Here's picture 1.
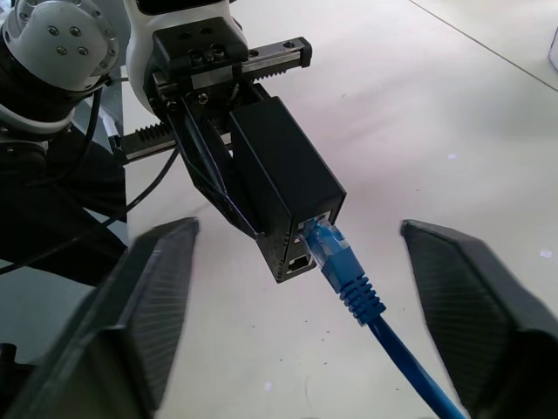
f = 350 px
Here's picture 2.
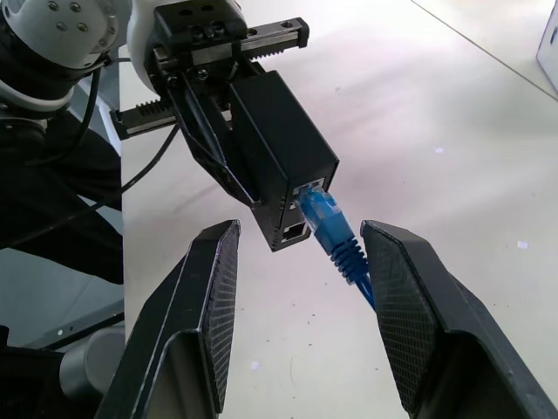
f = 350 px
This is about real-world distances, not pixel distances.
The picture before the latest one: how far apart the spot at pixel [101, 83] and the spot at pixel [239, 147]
15.9 cm

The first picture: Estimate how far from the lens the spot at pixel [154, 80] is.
14.7 cm

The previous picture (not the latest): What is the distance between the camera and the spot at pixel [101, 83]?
22.3 cm

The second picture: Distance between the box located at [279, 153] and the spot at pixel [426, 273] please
5.5 cm

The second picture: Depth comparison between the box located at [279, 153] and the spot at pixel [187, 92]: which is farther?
the spot at pixel [187, 92]

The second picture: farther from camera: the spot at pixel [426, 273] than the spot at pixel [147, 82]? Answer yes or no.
no

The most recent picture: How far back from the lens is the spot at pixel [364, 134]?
30.1 cm

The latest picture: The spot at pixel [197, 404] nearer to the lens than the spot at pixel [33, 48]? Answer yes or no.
yes

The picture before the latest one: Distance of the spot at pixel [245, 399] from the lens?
20.5 cm

